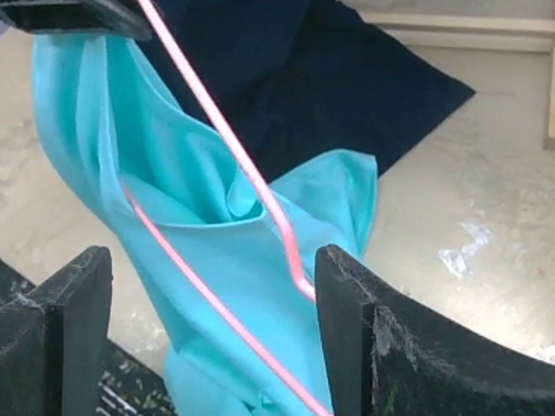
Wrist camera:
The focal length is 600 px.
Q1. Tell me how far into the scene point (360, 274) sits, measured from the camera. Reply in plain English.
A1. Close to 4.8 in.

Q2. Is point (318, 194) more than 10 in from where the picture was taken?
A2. yes

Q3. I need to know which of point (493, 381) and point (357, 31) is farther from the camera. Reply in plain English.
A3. I'd go with point (357, 31).

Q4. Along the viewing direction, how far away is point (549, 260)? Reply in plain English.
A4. That's 22.9 in.

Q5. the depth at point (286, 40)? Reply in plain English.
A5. 24.6 in.

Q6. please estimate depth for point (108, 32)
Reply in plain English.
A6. 11.3 in, roughly.

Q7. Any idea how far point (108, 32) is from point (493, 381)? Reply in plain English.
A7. It comes to 10.5 in.

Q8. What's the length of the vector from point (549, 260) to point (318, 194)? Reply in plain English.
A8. Close to 8.8 in.

